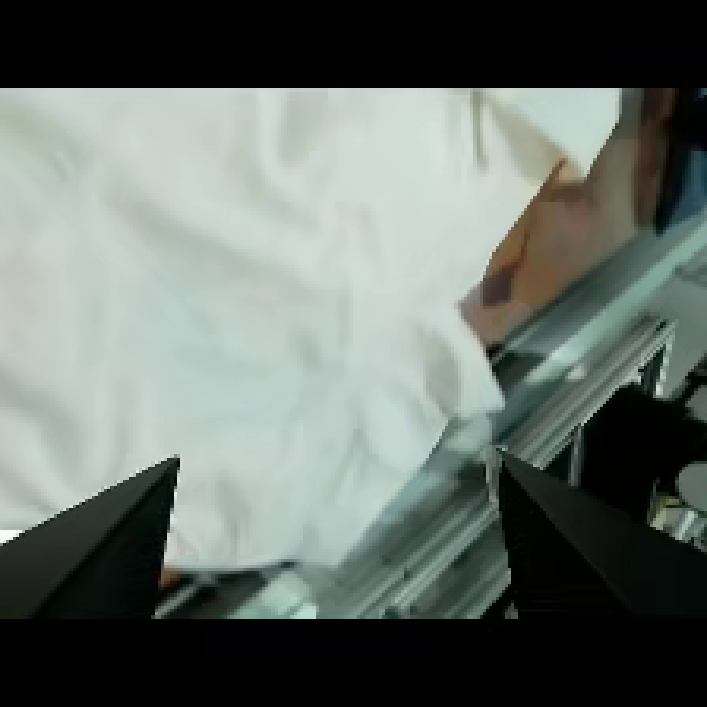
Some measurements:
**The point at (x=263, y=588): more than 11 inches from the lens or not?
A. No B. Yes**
B.

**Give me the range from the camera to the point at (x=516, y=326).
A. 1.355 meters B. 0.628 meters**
B.

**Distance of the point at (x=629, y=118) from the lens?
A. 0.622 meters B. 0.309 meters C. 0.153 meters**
A.

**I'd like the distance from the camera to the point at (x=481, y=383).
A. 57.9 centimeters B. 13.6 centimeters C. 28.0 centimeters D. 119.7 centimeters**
A.

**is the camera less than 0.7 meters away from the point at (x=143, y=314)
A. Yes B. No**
A.

